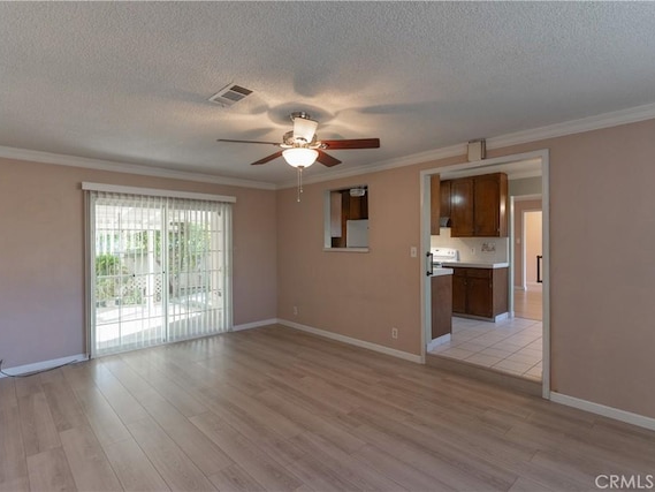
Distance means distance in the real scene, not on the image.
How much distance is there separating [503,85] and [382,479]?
2608 mm

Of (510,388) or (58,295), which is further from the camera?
(58,295)

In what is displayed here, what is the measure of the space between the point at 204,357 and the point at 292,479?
2590mm

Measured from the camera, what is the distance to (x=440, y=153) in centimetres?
388

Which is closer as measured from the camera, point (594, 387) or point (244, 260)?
point (594, 387)

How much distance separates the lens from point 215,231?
5.52 m

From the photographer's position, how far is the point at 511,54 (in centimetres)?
192

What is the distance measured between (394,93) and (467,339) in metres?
3.49

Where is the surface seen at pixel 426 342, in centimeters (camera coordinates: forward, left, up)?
(406, -115, -112)

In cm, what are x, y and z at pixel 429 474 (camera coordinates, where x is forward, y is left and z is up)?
(215, -63, -140)

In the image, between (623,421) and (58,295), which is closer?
(623,421)

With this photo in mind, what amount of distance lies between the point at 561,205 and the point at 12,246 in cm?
549

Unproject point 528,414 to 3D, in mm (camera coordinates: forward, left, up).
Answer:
(2861, -1661, -1384)

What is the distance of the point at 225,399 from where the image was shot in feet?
10.6

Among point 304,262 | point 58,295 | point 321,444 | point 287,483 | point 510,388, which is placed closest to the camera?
point 287,483

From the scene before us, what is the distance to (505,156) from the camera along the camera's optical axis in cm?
341

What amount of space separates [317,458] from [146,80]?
2.66 metres

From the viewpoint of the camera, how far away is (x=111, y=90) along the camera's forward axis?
7.96 feet

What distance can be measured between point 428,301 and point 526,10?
309 cm

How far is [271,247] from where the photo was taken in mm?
6171

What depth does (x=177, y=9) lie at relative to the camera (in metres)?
1.58

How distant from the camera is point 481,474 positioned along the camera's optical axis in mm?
2142

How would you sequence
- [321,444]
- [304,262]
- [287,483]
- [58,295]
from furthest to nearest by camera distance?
[304,262]
[58,295]
[321,444]
[287,483]
